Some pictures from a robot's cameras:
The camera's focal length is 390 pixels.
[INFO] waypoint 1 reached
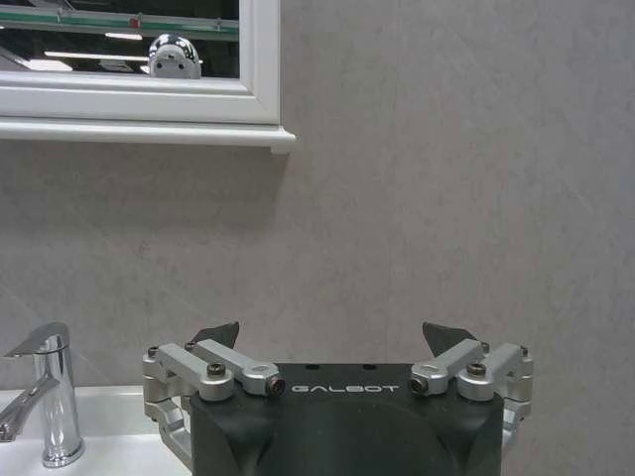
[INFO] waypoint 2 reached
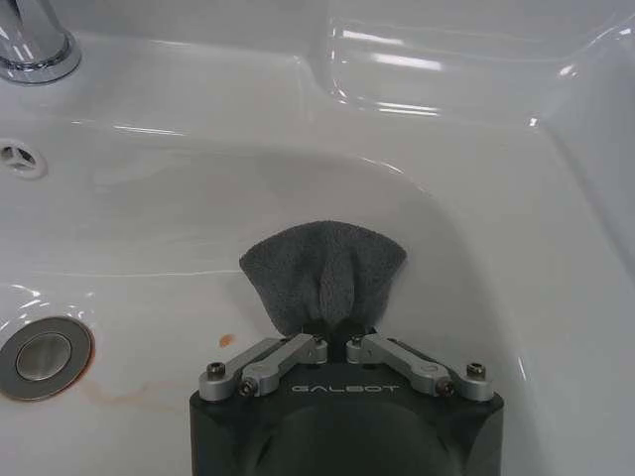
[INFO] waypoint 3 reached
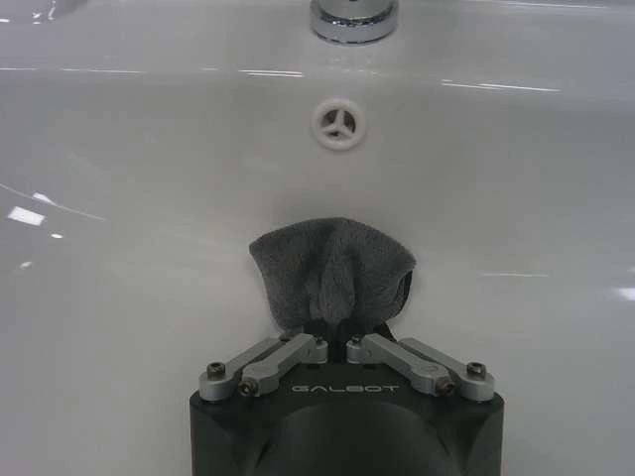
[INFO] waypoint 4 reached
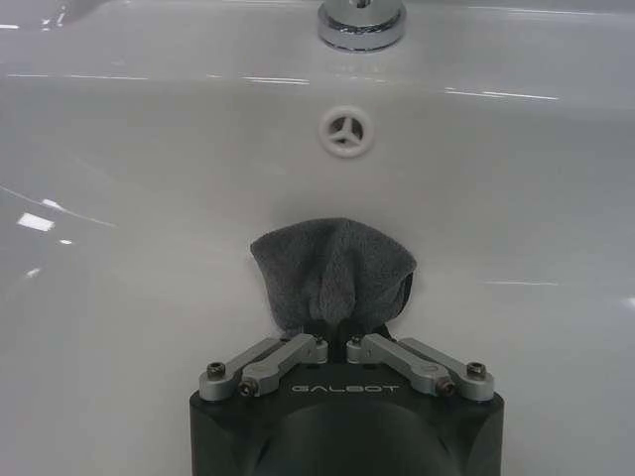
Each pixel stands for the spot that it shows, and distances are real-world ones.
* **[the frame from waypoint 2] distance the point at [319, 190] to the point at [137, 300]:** 161 millimeters
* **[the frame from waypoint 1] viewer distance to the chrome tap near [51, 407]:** 513 millimeters
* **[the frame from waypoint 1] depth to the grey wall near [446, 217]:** 628 millimeters
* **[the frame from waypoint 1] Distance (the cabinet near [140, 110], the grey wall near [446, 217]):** 469 millimeters
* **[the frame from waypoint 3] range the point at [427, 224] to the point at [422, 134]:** 55 millimeters
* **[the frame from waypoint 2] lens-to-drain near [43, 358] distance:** 272 millimeters
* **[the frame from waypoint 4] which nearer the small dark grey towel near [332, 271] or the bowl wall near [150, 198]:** The small dark grey towel
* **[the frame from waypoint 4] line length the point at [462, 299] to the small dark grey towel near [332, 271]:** 92 millimeters
